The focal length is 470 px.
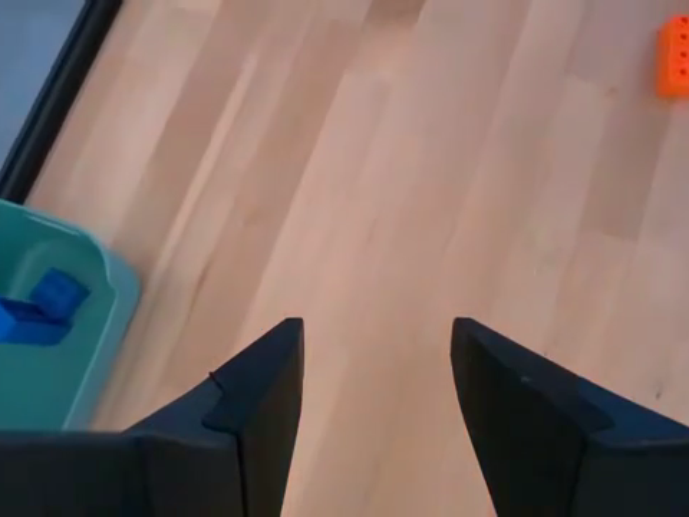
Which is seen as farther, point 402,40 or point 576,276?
point 402,40

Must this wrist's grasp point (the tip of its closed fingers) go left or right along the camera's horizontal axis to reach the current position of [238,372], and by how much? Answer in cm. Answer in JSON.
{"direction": "left", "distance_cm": 2.4}

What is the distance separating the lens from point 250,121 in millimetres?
428

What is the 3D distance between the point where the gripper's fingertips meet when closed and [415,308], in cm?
28.2

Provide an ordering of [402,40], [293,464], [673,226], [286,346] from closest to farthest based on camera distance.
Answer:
[286,346], [293,464], [673,226], [402,40]

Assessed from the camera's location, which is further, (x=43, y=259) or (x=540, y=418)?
(x=43, y=259)

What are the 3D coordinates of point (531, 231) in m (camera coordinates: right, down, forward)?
(0.158, -0.022, 0.397)

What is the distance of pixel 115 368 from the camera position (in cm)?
38.3

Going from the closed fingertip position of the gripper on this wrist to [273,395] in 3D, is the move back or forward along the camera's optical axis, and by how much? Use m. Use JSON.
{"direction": "back", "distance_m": 0.035}

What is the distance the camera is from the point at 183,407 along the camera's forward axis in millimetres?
65

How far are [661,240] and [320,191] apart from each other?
28.8 centimetres

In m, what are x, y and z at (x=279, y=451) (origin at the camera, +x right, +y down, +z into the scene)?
(-0.012, 0.034, 0.081)

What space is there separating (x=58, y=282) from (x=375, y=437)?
0.290 m

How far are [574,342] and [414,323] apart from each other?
129 millimetres

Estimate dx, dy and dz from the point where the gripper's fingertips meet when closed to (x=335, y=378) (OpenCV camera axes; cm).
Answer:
(-1.5, 7.7, 26.7)

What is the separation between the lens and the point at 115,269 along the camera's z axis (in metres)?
0.342

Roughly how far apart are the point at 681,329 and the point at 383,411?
0.807 ft

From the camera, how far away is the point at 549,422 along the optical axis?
66 mm

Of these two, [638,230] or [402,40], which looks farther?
[402,40]

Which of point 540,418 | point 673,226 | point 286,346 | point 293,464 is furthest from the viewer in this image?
point 673,226

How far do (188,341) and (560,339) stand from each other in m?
0.305

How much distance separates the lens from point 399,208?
40.5 cm

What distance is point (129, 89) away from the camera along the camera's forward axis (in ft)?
1.441

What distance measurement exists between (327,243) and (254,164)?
0.100 m

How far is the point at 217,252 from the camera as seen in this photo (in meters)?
0.402

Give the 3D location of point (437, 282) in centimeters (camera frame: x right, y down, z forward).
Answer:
(7.7, 2.0, 39.0)

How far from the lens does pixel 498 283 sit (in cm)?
38.9
